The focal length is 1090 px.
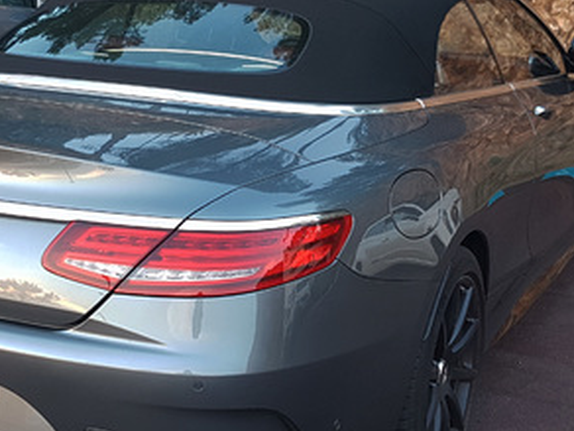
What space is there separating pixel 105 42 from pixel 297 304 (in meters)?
1.52

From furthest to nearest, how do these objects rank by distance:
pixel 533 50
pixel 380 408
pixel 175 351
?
pixel 533 50
pixel 380 408
pixel 175 351

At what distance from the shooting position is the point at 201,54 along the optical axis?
3.42 m

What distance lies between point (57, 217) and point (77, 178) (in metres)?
0.12

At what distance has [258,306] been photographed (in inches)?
91.9

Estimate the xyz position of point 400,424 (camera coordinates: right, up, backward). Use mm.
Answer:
(291, -541, -2883)

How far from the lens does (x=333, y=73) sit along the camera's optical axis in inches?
126

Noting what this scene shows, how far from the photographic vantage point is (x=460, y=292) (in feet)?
10.8

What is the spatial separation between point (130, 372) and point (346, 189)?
0.69m

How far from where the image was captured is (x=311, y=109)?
306 centimetres

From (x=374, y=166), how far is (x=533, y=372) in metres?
1.92

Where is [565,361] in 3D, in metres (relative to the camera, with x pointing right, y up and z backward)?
(1.12, -0.59, -4.54)

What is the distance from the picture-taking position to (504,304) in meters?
3.86

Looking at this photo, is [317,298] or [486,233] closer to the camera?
[317,298]

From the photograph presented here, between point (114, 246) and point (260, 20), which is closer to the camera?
point (114, 246)

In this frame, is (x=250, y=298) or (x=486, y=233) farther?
(x=486, y=233)

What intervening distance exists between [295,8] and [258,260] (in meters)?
1.36

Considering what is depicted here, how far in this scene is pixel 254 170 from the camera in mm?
2551

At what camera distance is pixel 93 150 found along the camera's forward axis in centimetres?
257

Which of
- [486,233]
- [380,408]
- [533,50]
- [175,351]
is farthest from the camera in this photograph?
[533,50]

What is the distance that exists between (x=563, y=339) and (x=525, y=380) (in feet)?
1.87

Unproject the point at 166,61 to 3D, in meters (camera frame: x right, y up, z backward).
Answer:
(-0.38, 0.48, -3.40)

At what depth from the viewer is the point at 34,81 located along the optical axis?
3317 mm
